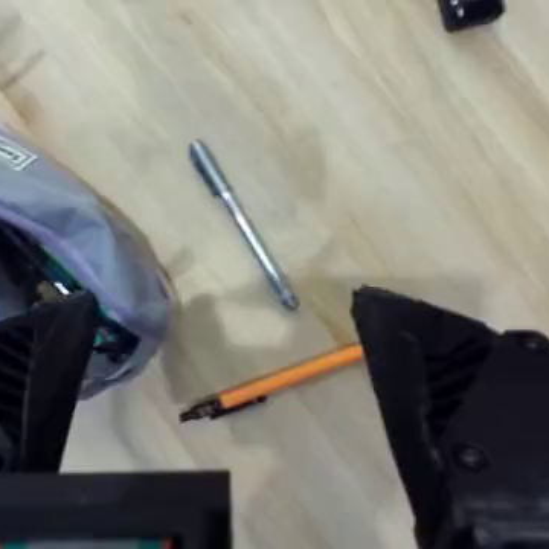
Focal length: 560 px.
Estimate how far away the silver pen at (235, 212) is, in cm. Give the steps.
Physical size ≈ 14.4 cm
Opposite edges: (192, 141), (293, 310)
Size in the image = √((293 − 192)² + (310 − 141)²) = 197 px
Distance = focal length × physical size ÷ size in the image = 560 × 14.4 ÷ 197 = 40.9 cm
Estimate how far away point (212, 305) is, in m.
0.415
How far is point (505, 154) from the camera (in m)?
0.405
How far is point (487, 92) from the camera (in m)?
0.407
